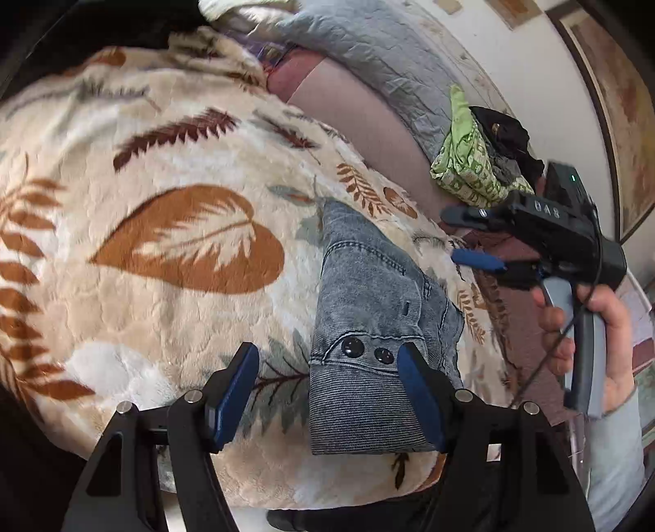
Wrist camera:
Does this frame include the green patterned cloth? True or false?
true
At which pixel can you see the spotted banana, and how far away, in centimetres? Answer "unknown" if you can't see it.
unknown
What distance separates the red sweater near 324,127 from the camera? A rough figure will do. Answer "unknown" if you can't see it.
unknown
